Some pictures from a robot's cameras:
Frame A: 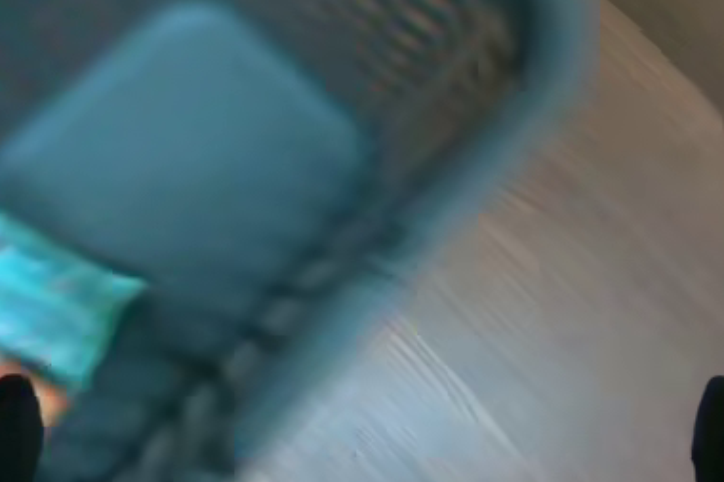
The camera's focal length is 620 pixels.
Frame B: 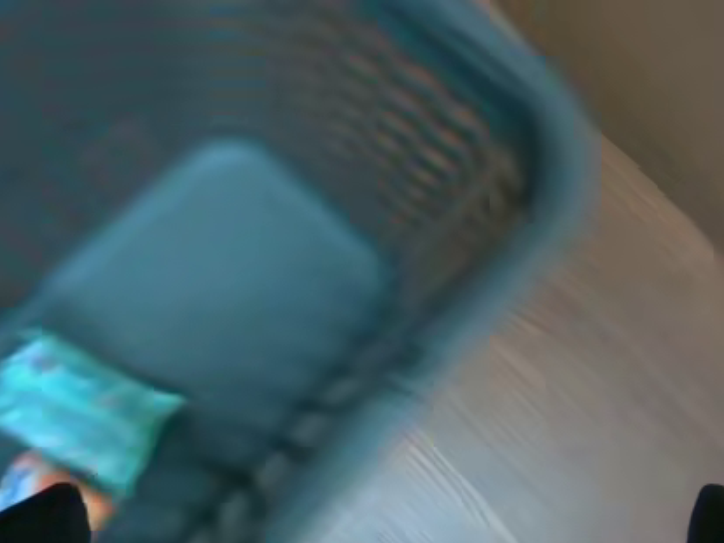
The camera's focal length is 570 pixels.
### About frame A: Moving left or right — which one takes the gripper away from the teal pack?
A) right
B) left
A)

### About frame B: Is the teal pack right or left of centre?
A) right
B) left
B)

